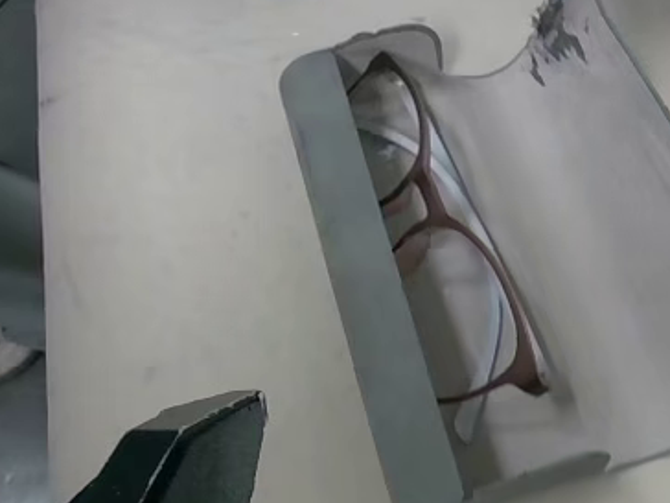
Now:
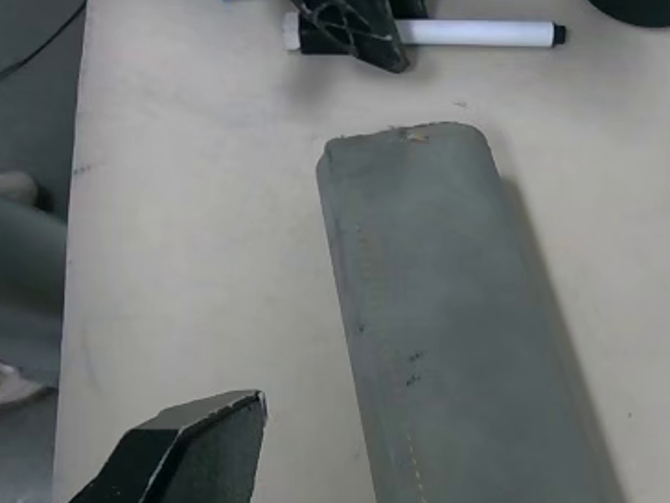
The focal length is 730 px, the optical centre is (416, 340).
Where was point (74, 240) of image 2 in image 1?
[47, 172]
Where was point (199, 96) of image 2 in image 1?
[160, 25]
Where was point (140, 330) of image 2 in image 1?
[122, 254]
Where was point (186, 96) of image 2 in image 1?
[147, 26]
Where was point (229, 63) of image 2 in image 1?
out of view
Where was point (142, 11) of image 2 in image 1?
out of view
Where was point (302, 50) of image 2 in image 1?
out of view
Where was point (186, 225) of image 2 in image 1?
[158, 151]
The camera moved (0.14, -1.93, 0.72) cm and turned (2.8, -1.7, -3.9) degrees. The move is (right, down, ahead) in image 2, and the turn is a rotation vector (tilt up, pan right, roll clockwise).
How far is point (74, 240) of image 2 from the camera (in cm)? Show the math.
Match in image 1: (47, 172)
Lens distortion: small
Without the rotation = (47, 172) rotated by (-2.8, 1.7, 3.9) degrees = (88, 188)
Shift in y = 188 − 240 = -52 px
Pixels from centre = 188 − 340 = -152 px
Depth = (focal length × move down − pixels from centre × move ahead) / shift = (730 × (-1.93) − (-152) × 0.72) / (-52) = (-1408.9 − (-109.44)) / (-52) = -1299.46 / (-52) = 25.0 cm
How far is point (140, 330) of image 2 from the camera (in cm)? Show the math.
Match in image 1: (122, 254)
Lens distortion: small
Without the rotation = (122, 254) rotated by (-2.8, 1.7, 3.9) degrees = (153, 272)
Shift in y = 272 − 330 = -58 px
Pixels from centre = 272 − 340 = -68 px
Depth = (focal length × move down − pixels from centre × move ahead) / shift = (730 × (-1.93) − (-68) × 0.72) / (-58) = (-1408.9 − (-48.96)) / (-58) = -1359.94 / (-58) = 23.4 cm
